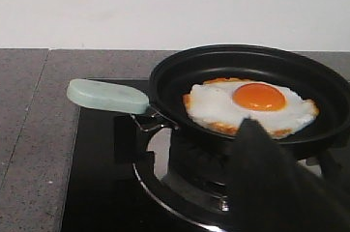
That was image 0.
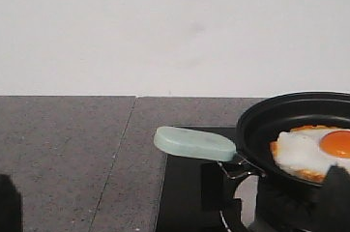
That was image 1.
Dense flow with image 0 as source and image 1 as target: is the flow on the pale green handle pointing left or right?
Right.
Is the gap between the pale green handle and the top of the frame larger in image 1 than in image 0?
Yes.
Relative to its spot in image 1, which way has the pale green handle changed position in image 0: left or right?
Left.
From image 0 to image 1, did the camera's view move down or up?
Up.
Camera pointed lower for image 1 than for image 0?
No.
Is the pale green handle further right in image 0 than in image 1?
No.
